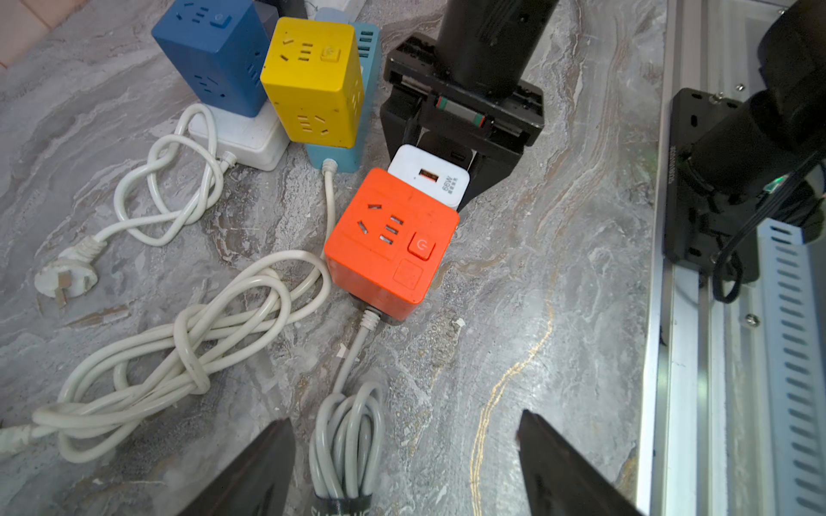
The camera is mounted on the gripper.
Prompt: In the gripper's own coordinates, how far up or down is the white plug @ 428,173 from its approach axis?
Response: 5.2cm up

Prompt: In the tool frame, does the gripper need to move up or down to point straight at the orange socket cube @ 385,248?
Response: up

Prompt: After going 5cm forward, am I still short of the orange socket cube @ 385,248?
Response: yes

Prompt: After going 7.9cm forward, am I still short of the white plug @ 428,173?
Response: yes

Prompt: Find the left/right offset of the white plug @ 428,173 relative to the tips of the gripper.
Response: 1.5cm to the right

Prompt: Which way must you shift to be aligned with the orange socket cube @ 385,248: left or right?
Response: left

